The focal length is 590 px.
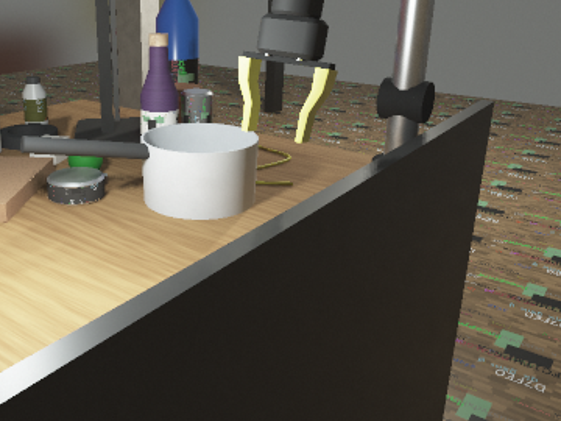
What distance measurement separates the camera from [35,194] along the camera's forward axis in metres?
0.854

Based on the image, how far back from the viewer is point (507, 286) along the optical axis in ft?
6.735

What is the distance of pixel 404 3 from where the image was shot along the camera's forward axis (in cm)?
88.5

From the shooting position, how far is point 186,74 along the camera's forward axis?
3.832 ft

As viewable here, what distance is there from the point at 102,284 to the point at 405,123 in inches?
21.39

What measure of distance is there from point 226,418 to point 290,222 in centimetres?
16.1

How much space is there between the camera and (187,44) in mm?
1148

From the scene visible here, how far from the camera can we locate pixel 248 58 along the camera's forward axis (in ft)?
1.917

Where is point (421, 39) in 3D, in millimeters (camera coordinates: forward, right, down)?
(895, 207, -254)

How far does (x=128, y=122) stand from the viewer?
1.249m

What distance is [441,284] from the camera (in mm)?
974

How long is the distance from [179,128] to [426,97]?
1.240 ft

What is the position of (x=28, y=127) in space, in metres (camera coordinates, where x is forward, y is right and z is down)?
(1.136, -0.510, -0.169)

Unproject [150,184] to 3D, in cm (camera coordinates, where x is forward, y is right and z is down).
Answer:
(81.0, -18.2, -3.6)

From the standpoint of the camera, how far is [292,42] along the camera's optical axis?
562 millimetres
